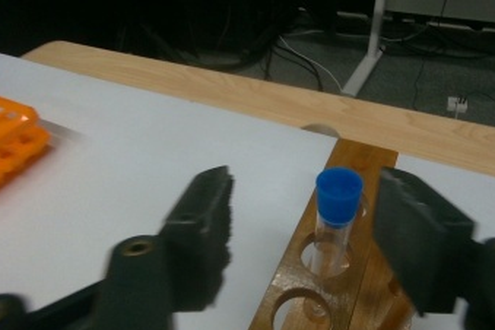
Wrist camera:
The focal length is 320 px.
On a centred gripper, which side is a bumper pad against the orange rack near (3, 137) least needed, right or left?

right

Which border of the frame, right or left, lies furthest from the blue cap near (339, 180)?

left

